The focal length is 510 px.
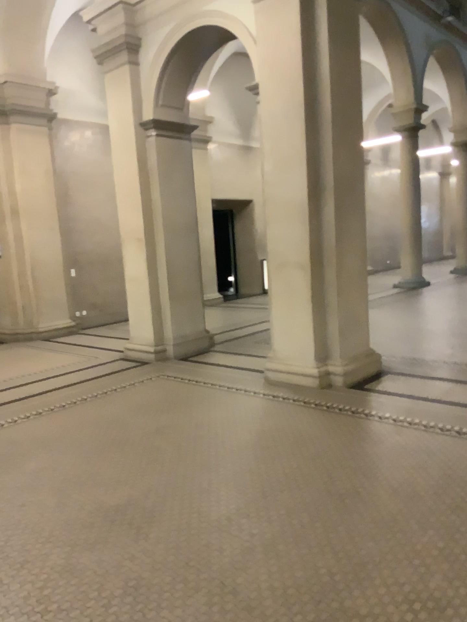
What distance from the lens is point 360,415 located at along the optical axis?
14.3ft

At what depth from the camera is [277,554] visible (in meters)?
2.49

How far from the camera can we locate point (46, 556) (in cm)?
261

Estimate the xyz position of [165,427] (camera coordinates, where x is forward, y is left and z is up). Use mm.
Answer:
(4312, 570, -1050)

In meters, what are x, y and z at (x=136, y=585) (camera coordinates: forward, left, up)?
(2.33, 0.44, -1.29)

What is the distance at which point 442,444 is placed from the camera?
3.63 metres

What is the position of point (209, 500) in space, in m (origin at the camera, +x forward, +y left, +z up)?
(3.05, 0.14, -1.18)

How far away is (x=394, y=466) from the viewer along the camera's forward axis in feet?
10.9

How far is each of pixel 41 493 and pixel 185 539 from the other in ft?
3.84

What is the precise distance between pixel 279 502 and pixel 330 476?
17.9 inches

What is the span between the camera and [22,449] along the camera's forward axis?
401 cm

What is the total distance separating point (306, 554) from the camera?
8.13ft

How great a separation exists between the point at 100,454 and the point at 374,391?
2.61m

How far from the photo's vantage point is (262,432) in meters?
4.08

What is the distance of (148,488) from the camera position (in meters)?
3.25
